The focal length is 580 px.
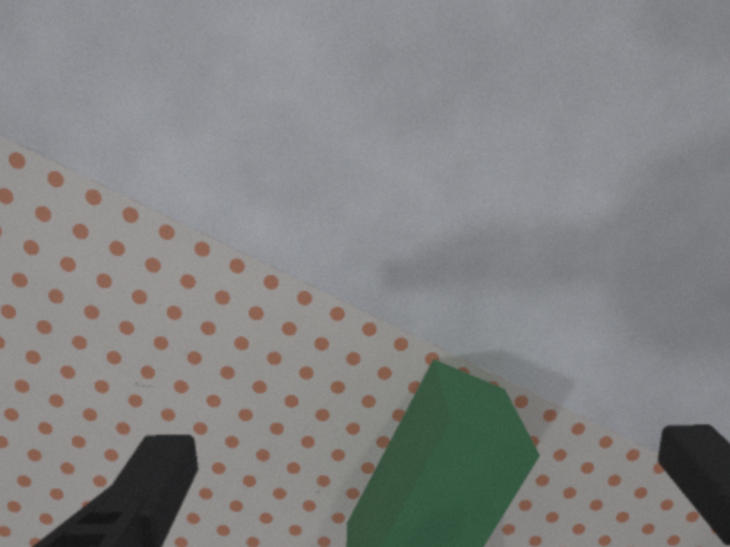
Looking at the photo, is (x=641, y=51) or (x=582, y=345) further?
(x=582, y=345)

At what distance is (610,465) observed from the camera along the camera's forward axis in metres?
0.217

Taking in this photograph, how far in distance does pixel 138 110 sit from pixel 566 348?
0.164 m

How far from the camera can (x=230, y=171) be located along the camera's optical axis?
18.8 centimetres

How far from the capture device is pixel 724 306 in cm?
20.1

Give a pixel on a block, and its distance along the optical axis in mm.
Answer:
(433, 500), 170 mm

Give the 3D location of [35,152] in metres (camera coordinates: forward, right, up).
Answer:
(0.187, -0.104, 0.038)

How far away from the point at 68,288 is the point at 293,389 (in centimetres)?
8.4

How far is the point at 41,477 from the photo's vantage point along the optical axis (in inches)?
8.53

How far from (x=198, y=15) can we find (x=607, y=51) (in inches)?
4.91

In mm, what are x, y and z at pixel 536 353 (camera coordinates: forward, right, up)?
(205, 61, -29)

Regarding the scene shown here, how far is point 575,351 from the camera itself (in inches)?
8.08

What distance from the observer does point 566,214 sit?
19.3cm

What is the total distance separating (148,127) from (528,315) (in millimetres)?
140

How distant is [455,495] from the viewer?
0.170m

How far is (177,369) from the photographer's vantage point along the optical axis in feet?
0.675
